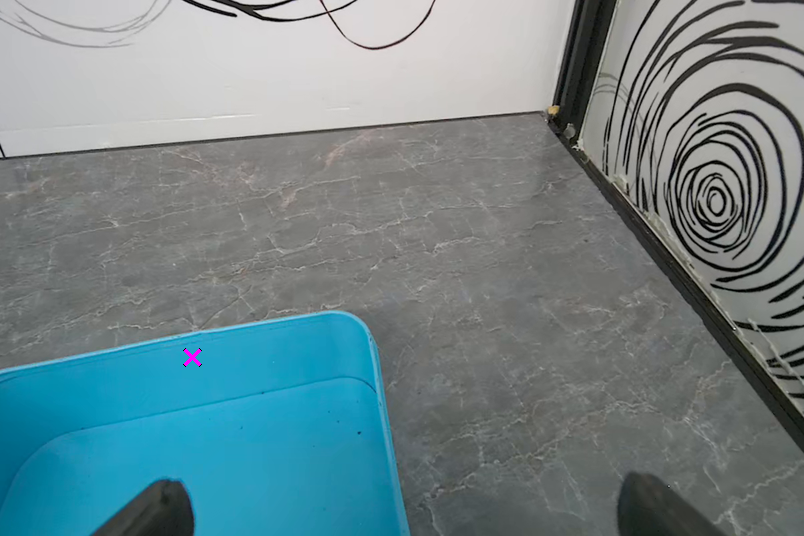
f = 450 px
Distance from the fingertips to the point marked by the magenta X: 158 mm.
